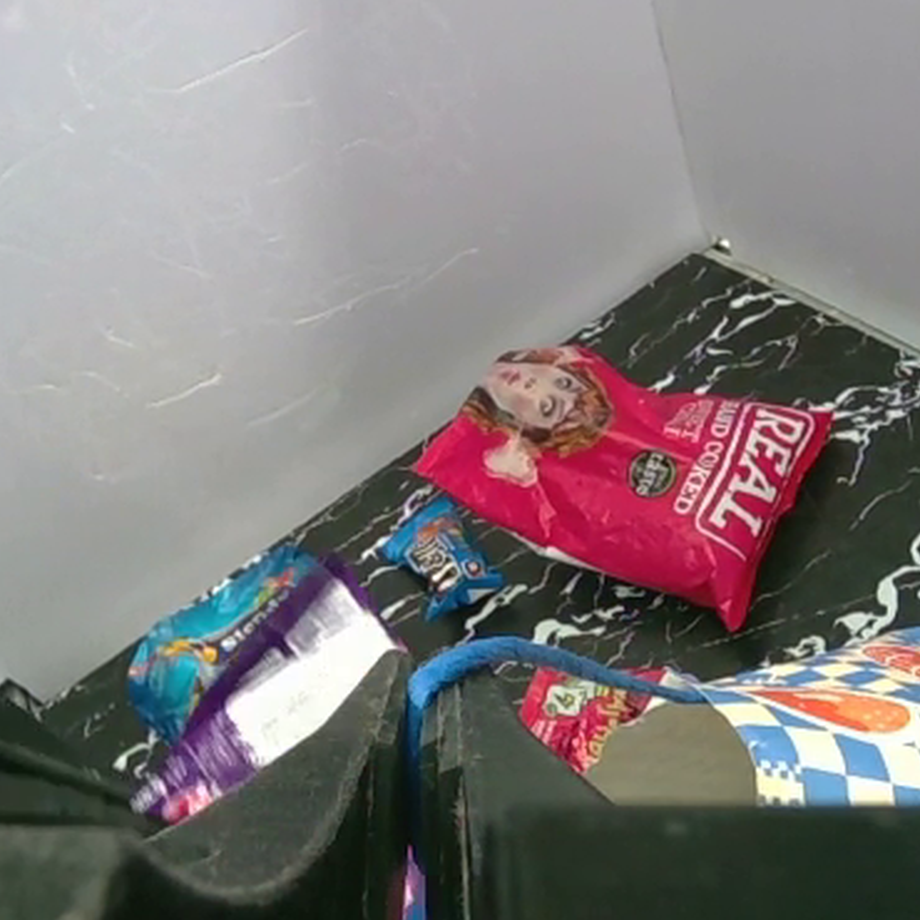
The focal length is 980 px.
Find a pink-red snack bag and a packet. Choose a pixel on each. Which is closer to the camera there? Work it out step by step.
Pink-red snack bag: at (662, 491), depth ≈ 62.2 cm
Packet: at (431, 545), depth ≈ 71.6 cm
Comparison: 62.2 < 71.6
Closer: pink-red snack bag
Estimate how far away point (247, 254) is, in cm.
72.2
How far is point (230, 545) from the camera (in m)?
0.84
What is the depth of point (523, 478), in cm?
66.1
